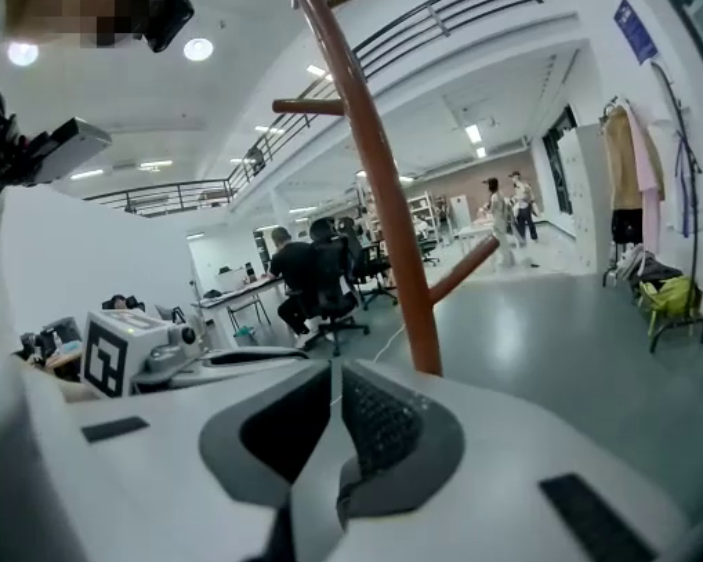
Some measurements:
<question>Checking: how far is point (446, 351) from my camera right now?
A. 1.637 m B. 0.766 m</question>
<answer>A</answer>
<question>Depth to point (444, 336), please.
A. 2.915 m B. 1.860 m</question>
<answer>B</answer>
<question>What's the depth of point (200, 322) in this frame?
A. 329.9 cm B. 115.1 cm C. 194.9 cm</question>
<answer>C</answer>
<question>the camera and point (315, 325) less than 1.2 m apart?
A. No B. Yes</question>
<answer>A</answer>
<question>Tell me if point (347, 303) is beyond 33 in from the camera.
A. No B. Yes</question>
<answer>B</answer>
